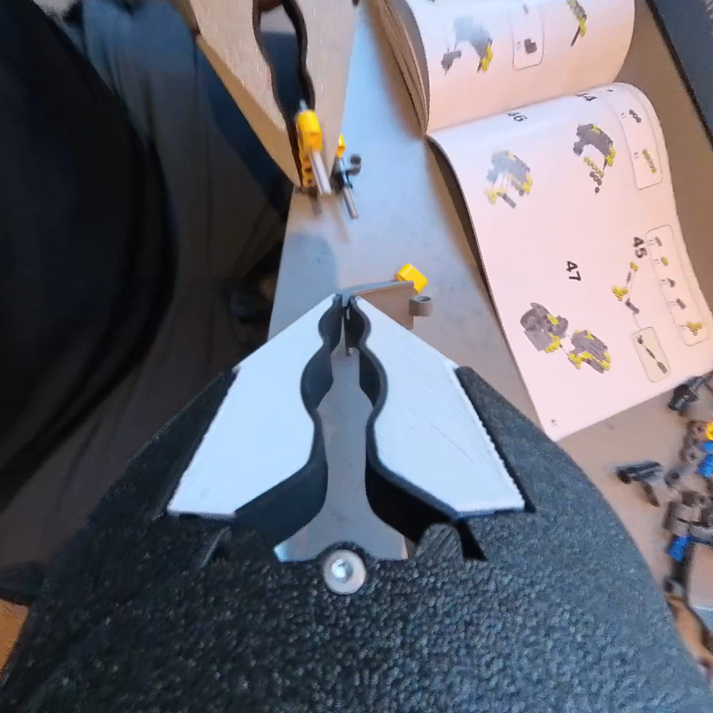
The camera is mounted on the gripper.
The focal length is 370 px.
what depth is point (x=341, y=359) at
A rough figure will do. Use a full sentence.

In camera coordinates, point (x=341, y=359) has a depth of 19 cm.

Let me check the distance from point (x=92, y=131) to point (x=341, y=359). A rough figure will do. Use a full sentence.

The Euclidean distance from point (x=92, y=131) to point (x=341, y=359) measures 19 cm.

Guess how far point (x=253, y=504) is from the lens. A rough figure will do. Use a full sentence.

The picture puts point (x=253, y=504) at a depth of 7 cm.

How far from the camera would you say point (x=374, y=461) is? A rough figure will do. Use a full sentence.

The distance from the camera to point (x=374, y=461) is 7 cm.

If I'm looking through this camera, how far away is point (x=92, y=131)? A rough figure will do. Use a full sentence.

Point (x=92, y=131) appears at a camera distance of 20 cm.

